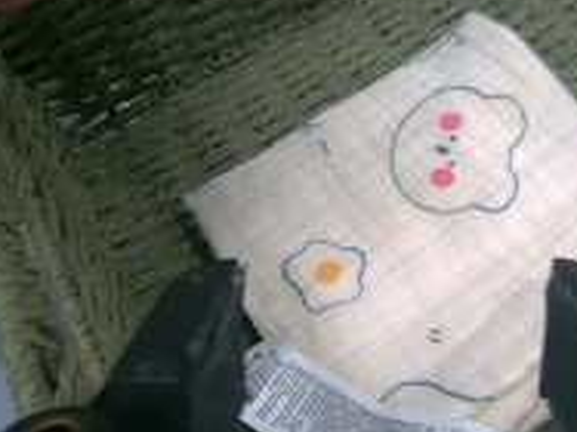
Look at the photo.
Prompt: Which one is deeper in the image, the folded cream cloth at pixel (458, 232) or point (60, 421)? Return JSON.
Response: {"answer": "folded cream cloth at pixel (458, 232)"}

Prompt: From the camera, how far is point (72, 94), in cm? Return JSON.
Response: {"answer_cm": 30.1}

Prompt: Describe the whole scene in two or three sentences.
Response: A folded cream cloth with simple line drawings, including a bear-like face with pink cheeks and a fried egg, lies in a green woven basket. A white tag covered in small print sticks out at the bottom. Dark gripper fingers reach in from the left and right edges.

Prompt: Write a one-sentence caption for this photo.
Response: A gripper reaches toward a folded, cartoon-printed cloth in a woven basket.

